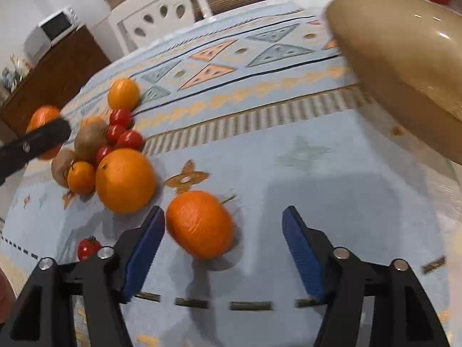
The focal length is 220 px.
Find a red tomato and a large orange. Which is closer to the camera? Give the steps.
Red tomato: at (90, 245), depth ≈ 15.9 cm
Large orange: at (199, 222), depth ≈ 11.1 cm
Compare the depths: 11.1 < 15.9
Closer to the camera: large orange
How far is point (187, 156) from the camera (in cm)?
21.0
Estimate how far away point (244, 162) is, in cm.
17.9
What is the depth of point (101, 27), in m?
1.60
